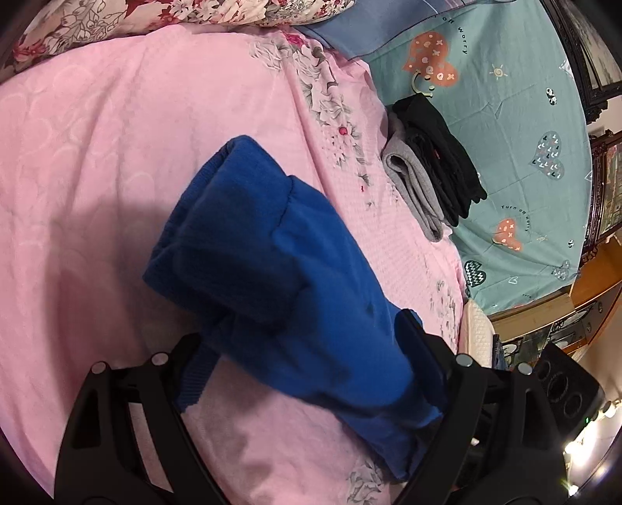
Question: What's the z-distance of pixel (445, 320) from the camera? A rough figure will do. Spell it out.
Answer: Fifty-two centimetres.

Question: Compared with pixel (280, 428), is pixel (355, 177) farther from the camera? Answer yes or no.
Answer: Yes.

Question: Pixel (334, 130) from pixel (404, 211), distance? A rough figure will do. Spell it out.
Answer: Twenty centimetres.

